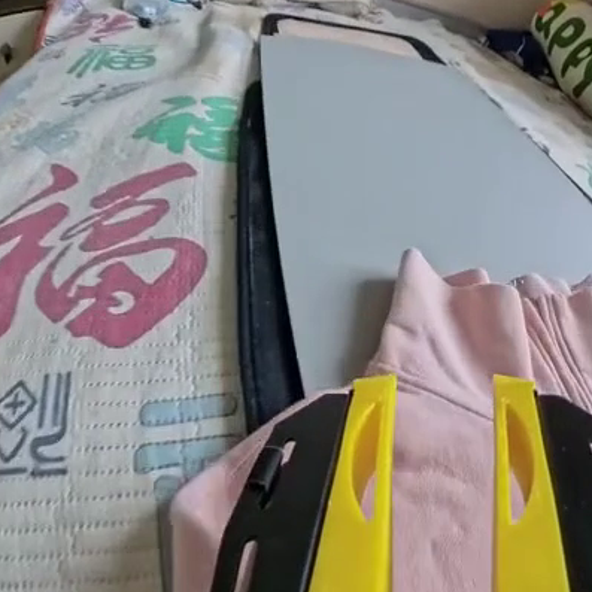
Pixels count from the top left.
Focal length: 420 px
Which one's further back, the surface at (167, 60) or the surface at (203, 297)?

The surface at (167, 60) is farther.

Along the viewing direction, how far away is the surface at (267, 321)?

0.326 m, roughly.

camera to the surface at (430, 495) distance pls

Looks like 0.228 m.

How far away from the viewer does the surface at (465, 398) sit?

0.271 m.

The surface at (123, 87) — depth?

The camera is 0.653 m from the surface at (123, 87).

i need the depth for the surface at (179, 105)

The camera is 0.595 m from the surface at (179, 105).

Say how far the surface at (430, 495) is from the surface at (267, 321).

Straight line: 0.174 m.

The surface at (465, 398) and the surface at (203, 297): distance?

Close to 0.223 m.

